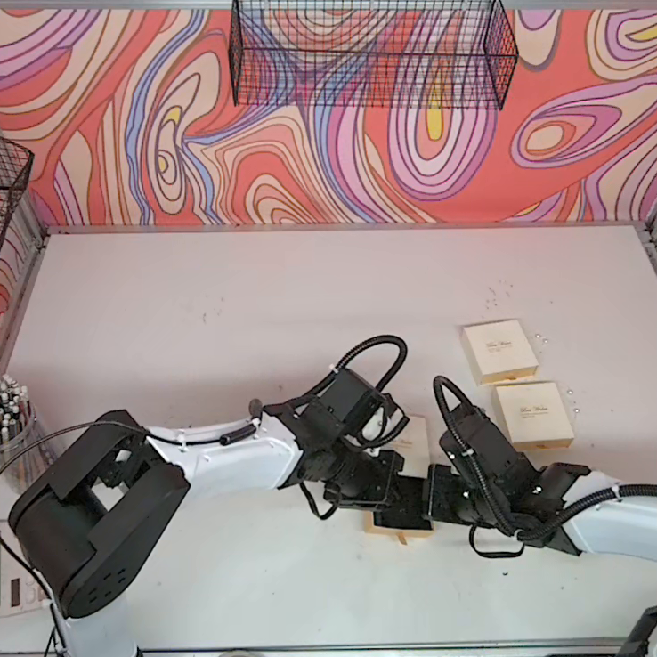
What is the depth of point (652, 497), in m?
0.562
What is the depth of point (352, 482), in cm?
76.0
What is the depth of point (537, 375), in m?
1.014
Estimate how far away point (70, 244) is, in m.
1.228
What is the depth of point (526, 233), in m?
1.247
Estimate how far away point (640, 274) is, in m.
1.178
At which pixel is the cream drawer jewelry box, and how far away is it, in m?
(500, 350), 1.016 m
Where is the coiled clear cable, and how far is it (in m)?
(235, 655), 0.756 m
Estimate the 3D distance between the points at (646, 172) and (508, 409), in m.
0.550
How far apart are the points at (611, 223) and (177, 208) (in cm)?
83.3
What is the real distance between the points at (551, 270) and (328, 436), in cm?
63.9
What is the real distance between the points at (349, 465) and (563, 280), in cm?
59.6
